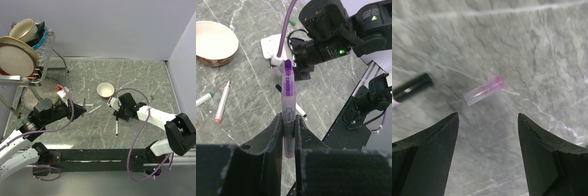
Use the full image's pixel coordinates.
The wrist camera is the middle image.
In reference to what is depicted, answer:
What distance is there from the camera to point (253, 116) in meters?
0.401

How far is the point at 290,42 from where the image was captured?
0.353 metres

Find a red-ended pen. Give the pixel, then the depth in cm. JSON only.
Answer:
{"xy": [222, 107], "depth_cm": 37.4}

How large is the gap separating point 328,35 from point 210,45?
0.305 meters

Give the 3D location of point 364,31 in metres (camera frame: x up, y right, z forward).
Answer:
(0.114, 0.121, 0.270)

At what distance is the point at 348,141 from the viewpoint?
0.477 m

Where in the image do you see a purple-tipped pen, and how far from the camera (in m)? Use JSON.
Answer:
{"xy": [288, 93], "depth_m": 0.114}

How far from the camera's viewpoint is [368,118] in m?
0.549

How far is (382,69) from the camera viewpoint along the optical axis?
0.729 m

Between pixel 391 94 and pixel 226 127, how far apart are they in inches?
16.79

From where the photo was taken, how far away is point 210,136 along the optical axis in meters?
0.346

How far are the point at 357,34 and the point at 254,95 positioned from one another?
0.284 m

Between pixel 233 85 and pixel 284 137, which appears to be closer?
pixel 284 137

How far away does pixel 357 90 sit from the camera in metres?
0.591

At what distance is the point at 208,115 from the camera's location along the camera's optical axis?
1.187 ft

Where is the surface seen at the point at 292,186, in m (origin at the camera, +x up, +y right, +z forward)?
(-0.205, -0.003, 0.367)

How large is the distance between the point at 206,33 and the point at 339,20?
1.081 ft

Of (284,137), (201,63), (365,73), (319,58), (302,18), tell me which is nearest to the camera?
(284,137)

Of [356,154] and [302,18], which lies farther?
[302,18]
